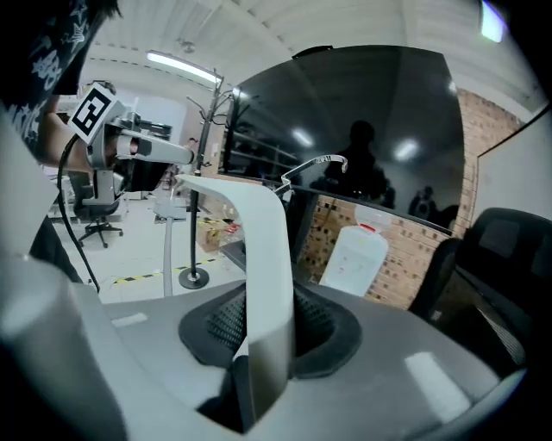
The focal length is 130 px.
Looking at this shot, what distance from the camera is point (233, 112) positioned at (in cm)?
71.3

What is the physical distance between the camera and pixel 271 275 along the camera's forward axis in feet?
0.29

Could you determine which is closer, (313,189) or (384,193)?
(384,193)

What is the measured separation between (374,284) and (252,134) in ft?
4.47

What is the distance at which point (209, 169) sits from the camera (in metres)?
2.72

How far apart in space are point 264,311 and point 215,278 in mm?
1217

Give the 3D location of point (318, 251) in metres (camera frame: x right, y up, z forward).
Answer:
(0.406, -0.322, 1.142)

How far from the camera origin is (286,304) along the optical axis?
0.269 feet

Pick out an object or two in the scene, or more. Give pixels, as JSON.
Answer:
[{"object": "hanger", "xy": [191, 225]}]

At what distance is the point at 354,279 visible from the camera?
64.5 centimetres

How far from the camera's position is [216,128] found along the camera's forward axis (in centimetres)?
248.1

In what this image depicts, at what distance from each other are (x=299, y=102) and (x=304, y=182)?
0.34 meters

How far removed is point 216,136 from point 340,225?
9.925ft

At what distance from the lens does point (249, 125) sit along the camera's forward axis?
2.000ft

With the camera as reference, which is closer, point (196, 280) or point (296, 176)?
point (296, 176)

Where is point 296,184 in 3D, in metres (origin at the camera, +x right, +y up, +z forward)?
(0.079, 0.119, 0.465)

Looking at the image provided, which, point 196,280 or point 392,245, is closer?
point 392,245

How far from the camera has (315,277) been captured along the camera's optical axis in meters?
1.17
